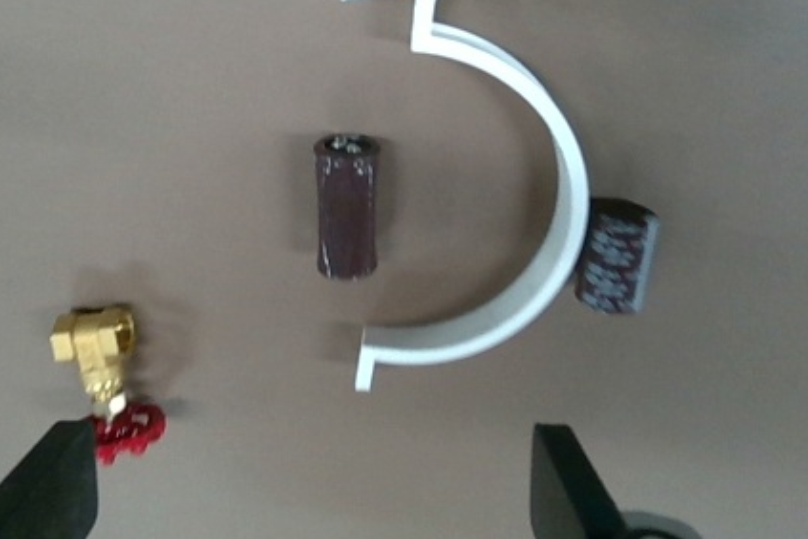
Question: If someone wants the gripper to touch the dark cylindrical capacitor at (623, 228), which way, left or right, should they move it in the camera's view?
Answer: Right.

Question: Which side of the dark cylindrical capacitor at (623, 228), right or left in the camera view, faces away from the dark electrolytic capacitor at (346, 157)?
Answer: Right.

